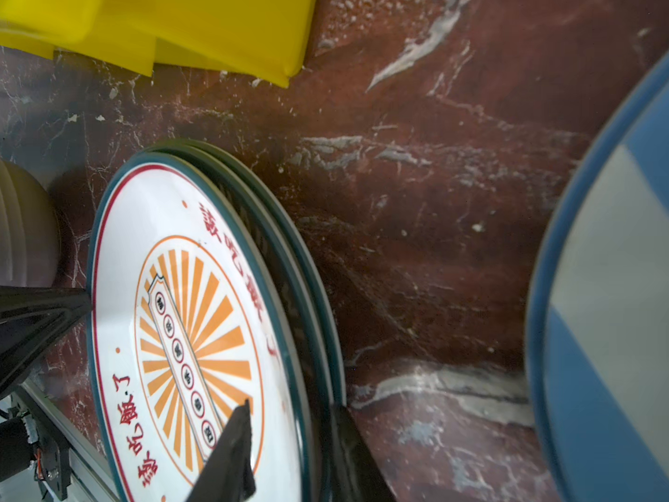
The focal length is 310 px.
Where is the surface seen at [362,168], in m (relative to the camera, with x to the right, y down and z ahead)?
(0.010, -0.031, 0.127)

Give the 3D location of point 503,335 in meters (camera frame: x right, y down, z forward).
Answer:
(0.053, 0.025, 0.112)

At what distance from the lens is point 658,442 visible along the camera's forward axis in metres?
0.09

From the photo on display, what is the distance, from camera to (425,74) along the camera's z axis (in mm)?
112

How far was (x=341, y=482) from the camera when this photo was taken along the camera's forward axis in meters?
0.08

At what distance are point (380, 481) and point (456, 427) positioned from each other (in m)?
0.06

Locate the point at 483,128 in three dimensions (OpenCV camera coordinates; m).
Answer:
(0.046, -0.036, 0.107)

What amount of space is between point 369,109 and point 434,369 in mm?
94

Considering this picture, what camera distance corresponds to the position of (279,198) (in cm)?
14.7

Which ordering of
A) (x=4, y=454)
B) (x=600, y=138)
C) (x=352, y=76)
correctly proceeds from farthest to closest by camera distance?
(x=4, y=454) > (x=352, y=76) > (x=600, y=138)

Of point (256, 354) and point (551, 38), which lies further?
point (256, 354)

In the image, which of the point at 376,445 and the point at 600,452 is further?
the point at 376,445

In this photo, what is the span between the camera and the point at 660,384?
0.290ft

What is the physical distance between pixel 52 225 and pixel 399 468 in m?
0.33

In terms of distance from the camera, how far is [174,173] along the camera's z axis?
12.5 cm

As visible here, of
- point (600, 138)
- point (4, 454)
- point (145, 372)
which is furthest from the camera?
point (4, 454)

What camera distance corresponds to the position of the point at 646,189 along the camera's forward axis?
82mm

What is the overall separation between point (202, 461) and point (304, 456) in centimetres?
11.0

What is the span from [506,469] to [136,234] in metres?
0.19

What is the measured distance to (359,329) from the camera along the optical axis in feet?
0.44

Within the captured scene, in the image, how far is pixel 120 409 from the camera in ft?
0.63

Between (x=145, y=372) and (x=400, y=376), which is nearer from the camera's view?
(x=400, y=376)

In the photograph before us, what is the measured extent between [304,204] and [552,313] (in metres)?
0.09
